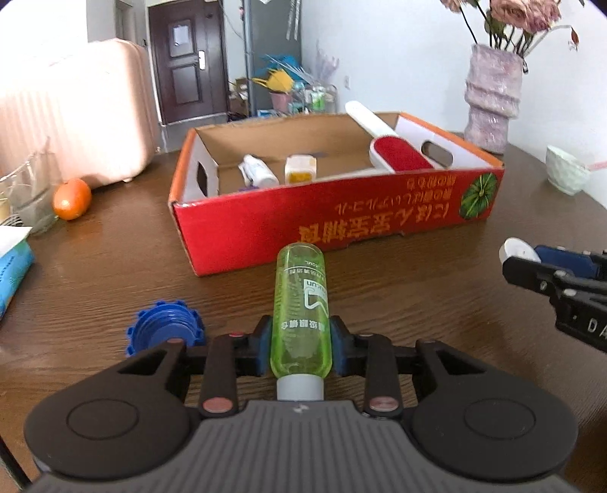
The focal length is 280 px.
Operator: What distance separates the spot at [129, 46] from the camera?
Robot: Roughly 27.0 cm
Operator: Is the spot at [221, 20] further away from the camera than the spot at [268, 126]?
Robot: Yes
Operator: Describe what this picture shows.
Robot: A gripper holds a small bottle over a brown wooden table, with an open box, a fruit, a suitcase and a vase of flowers beyond it.
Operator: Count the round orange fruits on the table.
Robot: There is one round orange fruit on the table.
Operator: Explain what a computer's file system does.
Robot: A file system organises how data is stored, named and retrieved on a storage device.
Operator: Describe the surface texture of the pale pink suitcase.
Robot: Ridged, with raised parallel lines.
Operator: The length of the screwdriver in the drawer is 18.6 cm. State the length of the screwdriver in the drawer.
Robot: The screwdriver in the drawer is 18.6 cm long.
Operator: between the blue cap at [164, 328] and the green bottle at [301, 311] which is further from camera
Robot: The blue cap
